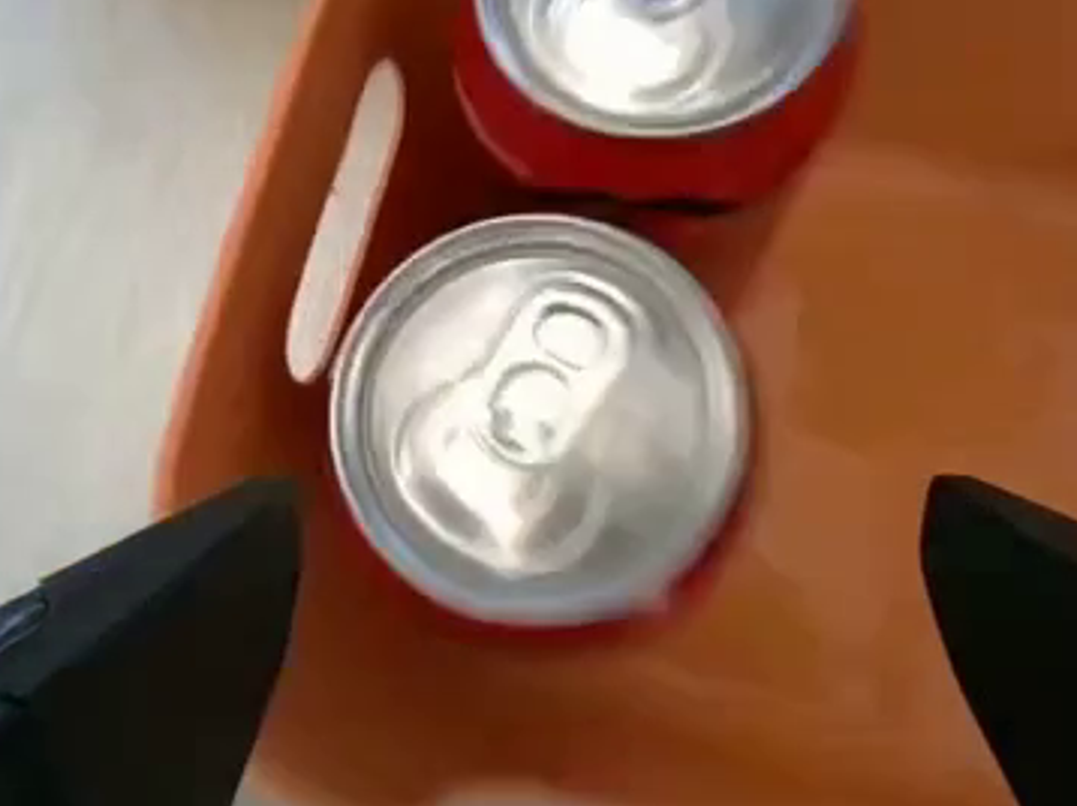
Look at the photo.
Prompt: What width must the gripper clear to close on the silver can near <540, 431>?
Response: 5.6 cm.

Prompt: Estimate the distance between the camera and the red can near <654, 31>.
Response: 14.4 cm.

Prompt: What's the distance from my viewpoint to the silver can near <540, 431>?
Response: 13.0 cm.

